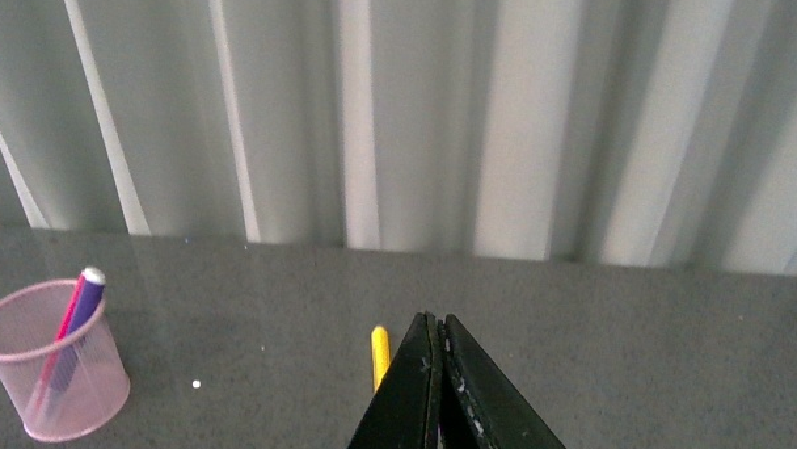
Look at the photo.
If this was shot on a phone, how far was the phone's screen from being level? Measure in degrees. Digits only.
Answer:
60
